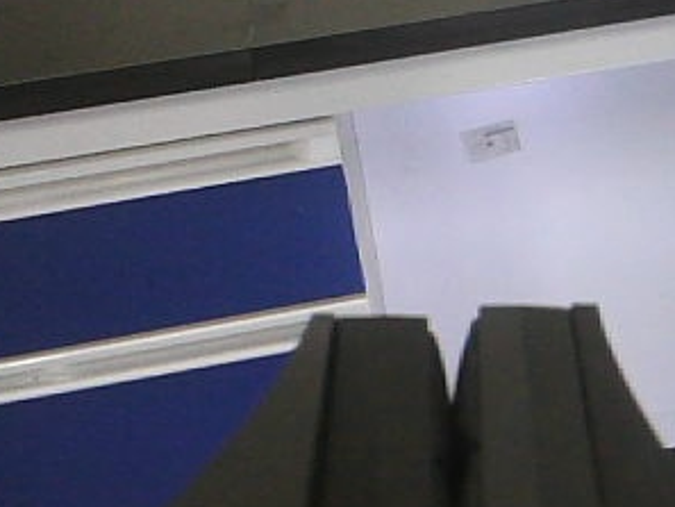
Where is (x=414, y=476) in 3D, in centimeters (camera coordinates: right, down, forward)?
(0.6, 1.8, 9.5)

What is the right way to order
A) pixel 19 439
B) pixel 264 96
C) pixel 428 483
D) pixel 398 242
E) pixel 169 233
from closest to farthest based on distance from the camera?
1. pixel 428 483
2. pixel 264 96
3. pixel 169 233
4. pixel 19 439
5. pixel 398 242

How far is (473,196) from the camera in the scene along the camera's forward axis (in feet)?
3.906

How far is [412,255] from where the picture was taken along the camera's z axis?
1227mm

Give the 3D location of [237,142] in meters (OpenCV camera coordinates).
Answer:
(-0.067, -0.075, 0.764)

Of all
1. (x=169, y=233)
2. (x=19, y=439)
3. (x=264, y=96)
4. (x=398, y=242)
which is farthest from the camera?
(x=398, y=242)

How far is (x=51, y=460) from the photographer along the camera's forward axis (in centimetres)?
88.1

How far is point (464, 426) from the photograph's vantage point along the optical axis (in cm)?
10.0

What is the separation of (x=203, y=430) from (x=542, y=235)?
1.614 ft

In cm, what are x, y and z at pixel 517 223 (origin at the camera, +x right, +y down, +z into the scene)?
(19.5, -3.0, 120.9)

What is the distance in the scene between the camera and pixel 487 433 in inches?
3.72

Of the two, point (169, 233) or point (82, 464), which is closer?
point (169, 233)

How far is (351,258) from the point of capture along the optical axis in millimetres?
811

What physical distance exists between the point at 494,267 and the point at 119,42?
0.597m

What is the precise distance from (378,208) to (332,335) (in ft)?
3.558

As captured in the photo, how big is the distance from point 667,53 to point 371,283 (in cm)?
29.4

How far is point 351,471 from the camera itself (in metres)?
0.095

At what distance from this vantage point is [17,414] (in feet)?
2.821

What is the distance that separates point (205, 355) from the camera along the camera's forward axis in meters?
0.843

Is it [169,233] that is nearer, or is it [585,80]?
[169,233]

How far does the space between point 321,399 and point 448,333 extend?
1196 millimetres

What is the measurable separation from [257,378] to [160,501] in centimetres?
13.5
